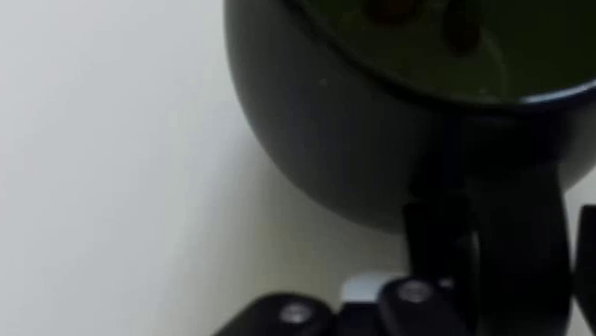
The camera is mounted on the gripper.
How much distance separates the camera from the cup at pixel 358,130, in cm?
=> 15.3 cm
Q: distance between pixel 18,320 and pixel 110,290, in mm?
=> 26 mm
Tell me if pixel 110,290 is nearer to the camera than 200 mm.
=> no
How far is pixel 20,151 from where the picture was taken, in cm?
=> 24.6 cm
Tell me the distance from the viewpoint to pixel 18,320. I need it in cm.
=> 23.3 cm
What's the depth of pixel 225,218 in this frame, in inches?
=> 9.5 in
